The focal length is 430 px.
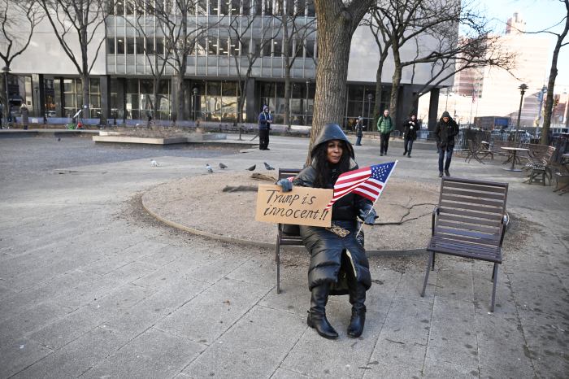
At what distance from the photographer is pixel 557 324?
3943mm

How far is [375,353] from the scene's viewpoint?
3.33 m

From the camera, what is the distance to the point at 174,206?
7.64 metres

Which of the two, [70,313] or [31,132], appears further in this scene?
[31,132]

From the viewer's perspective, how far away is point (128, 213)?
746 centimetres

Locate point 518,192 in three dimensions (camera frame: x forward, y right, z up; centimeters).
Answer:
(1105, 604, -7)

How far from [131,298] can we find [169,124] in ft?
126

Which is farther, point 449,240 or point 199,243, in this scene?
point 199,243

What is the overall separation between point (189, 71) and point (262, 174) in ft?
128

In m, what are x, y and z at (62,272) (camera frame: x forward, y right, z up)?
(4.74, -2.47, -0.92)

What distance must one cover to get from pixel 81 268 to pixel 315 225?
2.86m

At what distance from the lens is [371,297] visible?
4.36m

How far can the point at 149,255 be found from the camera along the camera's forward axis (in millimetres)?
5383

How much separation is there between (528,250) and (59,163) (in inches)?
526

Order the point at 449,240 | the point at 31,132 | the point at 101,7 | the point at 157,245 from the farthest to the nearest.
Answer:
the point at 101,7 > the point at 31,132 > the point at 157,245 > the point at 449,240

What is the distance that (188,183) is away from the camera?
32.8 ft

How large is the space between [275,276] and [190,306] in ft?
3.67

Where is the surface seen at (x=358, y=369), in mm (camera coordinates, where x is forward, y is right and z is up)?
(3109, 535, -1310)

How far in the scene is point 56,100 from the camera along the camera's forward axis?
53.3 m

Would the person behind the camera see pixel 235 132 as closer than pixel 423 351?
No

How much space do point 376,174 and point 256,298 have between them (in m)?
1.69

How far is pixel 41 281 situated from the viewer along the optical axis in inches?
176

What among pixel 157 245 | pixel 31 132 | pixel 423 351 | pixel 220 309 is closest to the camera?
pixel 423 351
